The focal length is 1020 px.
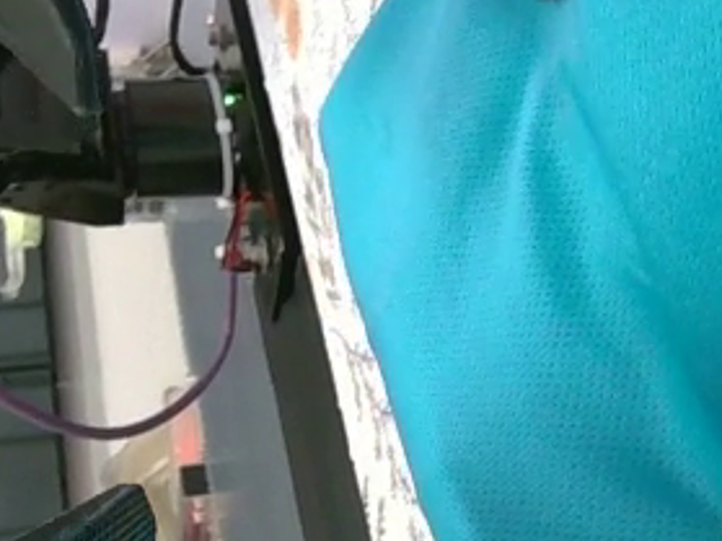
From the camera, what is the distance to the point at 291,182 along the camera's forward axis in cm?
46.5

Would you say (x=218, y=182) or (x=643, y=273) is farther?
(x=218, y=182)

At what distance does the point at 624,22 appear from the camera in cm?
15.0

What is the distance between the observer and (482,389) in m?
0.18

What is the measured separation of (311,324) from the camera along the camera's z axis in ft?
1.48

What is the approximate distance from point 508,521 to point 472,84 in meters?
0.09

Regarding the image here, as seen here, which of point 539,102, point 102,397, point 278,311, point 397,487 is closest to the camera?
point 539,102

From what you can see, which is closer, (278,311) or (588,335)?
(588,335)

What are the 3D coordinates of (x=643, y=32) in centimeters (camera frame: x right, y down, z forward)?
(4.0, -3.4, 14.5)

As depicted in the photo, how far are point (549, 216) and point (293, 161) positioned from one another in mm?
291

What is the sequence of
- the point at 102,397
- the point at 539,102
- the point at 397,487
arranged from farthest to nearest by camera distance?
the point at 102,397, the point at 397,487, the point at 539,102

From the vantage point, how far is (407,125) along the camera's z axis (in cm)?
23.3

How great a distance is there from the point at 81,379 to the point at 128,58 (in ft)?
6.00

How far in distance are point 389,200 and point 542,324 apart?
7.5 cm

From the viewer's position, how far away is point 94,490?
244.1 cm

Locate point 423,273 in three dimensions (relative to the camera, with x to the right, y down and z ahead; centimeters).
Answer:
(1.3, 0.1, 21.2)

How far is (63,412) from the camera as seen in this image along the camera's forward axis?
2.51 m

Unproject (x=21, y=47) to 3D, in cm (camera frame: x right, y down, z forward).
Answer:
(-4.9, -3.2, 15.5)

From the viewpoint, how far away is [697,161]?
135 millimetres

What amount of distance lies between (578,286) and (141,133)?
1.256ft

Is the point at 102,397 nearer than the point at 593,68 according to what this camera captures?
No

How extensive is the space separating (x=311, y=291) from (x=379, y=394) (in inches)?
4.02

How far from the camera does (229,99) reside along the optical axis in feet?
1.75
